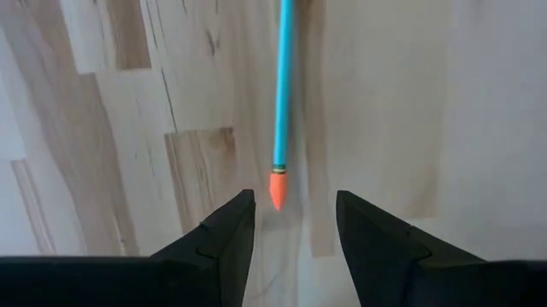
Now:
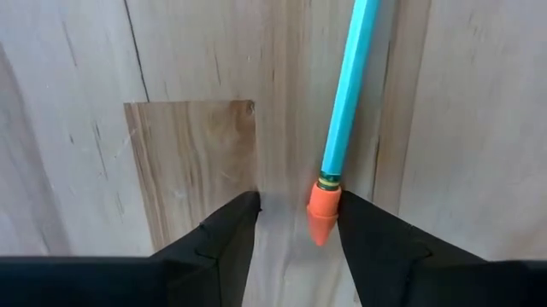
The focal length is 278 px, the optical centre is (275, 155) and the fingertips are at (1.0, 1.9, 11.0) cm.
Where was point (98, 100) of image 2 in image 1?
[151, 133]
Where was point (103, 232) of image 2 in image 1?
[151, 211]
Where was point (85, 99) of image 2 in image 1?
[144, 133]
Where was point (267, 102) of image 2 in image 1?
[240, 127]
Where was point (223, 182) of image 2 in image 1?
[219, 176]
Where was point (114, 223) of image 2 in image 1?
[157, 204]
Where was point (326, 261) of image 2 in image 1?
[289, 224]
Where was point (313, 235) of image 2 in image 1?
[274, 204]
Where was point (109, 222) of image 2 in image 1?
[155, 203]
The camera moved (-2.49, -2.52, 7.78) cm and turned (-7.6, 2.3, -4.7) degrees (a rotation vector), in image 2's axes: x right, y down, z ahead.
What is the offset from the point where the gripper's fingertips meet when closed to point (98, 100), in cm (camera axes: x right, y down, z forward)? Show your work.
Match in image 1: (151, 133)
Lens distortion: small
With the camera's turn undone = (151, 133) rotated by (7.6, -2.3, 4.7) degrees = (138, 83)
Parallax in x = 138 − 98 = 40 px
Pixels from centre = 138 − 275 = -137 px
Depth = (focal length × move right − pixels from centre × move ahead) / parallax = (278 × (-2.49) − (-137) × 7.78) / 40 = (-692.22 − (-1065.86)) / 40 = 373.64 / 40 = 9.3 cm
Right of the camera = (x − centre x) × depth / focal length = (98 − 275) × 9.3 / 278 = -5.9 cm
Down from the camera = (y − centre y) × depth / focal length = (100 − 155) × 9.3 / 278 = -1.8 cm
From the fingertips = (right, down, depth) − fingertips = (-5.9, -1.8, 9.3) − (1.0, 1.9, 11.0) = (-6.9, -3.7, -1.7) cm
Between the fingers? no
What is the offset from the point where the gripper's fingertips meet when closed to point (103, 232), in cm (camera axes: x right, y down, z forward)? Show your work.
Match in image 1: (151, 211)
Lens distortion: small
With the camera's turn undone = (151, 211) rotated by (7.6, -2.3, 4.7) degrees = (137, 163)
Parallax in y = 163 − 232 = -69 px
Pixels from centre = 163 − 155 = 8 px
Depth = (focal length × move down − pixels from centre × move ahead) / parallax = (278 × (-2.52) − 8 × 7.78) / (-69) = (-700.56 − 62.24) / (-69) = -762.8 / (-69) = 11.1 cm
Right of the camera = (x − centre x) × depth / focal length = (103 − 275) × 11.1 / 278 = -6.9 cm
Down from the camera = (y − centre y) × depth / focal length = (232 − 155) × 11.1 / 278 = 3.1 cm
From the fingertips = (right, down, depth) − fingertips = (-6.9, 3.1, 11.1) − (1.0, 1.9, 11.0) = (-7.9, 1.2, 0.1) cm
Between the fingers? no
